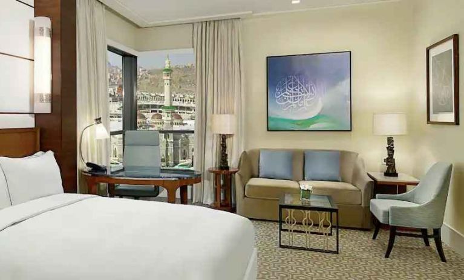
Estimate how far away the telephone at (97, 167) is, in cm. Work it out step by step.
Opposite edges: (85, 164), (106, 170)
Physical span across the view ≈ 26.2 cm
Span in pixels = sqrt((106 - 85)^2 + (170 - 164)^2) = 22 px
Focal length ≈ 310 px
Depth = focal length * physical span / span in pixels = 310 * 26.2 / 22 = 369.2 cm
